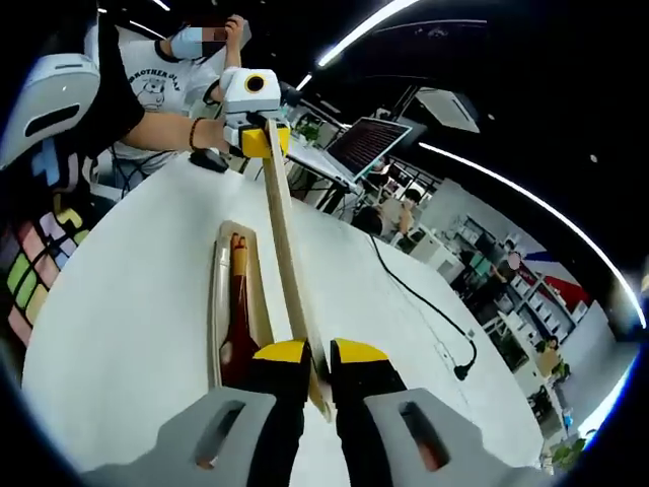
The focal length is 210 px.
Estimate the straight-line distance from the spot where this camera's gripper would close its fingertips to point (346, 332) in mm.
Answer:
145

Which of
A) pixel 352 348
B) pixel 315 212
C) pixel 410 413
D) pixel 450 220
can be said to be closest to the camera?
pixel 410 413

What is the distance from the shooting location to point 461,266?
3.16 m

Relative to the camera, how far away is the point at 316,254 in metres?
0.39

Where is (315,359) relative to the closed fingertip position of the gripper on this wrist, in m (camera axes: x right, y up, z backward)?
(-0.014, -0.006, 0.027)

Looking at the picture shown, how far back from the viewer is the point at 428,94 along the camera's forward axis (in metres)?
2.19

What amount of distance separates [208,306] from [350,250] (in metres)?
0.38

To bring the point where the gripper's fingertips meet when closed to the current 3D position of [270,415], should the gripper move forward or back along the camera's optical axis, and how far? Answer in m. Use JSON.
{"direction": "back", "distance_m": 0.082}

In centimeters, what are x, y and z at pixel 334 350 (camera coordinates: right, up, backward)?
(0.6, -5.4, -9.7)

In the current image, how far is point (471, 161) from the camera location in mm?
3202

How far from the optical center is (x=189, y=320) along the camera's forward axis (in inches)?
5.94

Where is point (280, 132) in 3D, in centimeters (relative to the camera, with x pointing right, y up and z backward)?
(-4.3, 11.6, -20.1)

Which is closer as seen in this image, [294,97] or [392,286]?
[392,286]

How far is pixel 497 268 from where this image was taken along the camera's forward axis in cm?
265.6

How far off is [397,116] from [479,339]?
847 mm

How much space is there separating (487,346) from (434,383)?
53.9 cm

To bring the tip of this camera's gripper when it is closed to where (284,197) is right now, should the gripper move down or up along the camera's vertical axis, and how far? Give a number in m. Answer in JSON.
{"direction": "up", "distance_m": 0.088}

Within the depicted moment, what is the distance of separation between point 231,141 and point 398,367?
35.7 centimetres

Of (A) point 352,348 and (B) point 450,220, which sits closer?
(A) point 352,348

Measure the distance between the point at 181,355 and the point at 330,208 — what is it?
713mm

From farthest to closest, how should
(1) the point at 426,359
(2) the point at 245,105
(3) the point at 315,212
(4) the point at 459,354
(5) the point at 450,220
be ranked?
(5) the point at 450,220, (3) the point at 315,212, (4) the point at 459,354, (1) the point at 426,359, (2) the point at 245,105

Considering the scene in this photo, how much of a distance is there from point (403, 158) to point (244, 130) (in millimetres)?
5759

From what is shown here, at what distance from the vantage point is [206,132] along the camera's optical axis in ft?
0.94

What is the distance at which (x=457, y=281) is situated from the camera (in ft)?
10.53

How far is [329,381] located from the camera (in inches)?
3.75

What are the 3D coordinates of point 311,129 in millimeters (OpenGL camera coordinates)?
(-144, 1663, -2817)

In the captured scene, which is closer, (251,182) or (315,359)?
(315,359)
